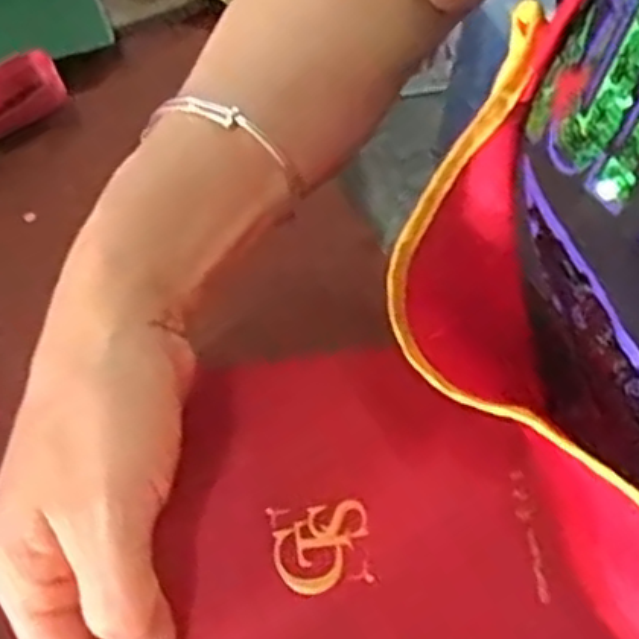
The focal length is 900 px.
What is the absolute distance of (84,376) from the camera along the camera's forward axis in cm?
23.4

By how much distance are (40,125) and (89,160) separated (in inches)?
1.22

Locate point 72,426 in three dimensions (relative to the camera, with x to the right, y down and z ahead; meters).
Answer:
(-0.063, 0.027, 0.231)

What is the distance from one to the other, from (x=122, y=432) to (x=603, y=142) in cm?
13.8

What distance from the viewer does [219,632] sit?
264 millimetres

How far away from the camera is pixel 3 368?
39.0cm

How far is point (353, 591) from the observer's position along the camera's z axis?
0.27m

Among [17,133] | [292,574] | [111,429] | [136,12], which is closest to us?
[111,429]

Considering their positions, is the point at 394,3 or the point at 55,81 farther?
the point at 55,81

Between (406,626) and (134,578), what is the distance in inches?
3.33

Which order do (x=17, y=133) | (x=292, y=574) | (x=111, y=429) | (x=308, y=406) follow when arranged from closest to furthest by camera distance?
1. (x=111, y=429)
2. (x=292, y=574)
3. (x=308, y=406)
4. (x=17, y=133)

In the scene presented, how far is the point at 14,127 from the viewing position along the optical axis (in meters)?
0.46

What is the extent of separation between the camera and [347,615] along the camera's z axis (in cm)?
26.9

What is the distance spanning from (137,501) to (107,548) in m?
0.01

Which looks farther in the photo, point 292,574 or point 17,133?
point 17,133

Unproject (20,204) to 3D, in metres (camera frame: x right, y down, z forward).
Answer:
(-0.146, -0.056, 0.438)

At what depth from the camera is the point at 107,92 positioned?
18.76 inches

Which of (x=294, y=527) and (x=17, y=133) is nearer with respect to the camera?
(x=294, y=527)

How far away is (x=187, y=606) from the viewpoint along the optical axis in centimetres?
26.7

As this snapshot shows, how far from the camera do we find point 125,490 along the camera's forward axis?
233 mm

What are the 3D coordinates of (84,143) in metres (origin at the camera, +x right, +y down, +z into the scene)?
(-0.121, -0.091, 0.460)

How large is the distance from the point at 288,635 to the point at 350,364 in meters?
0.09

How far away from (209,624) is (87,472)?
67mm
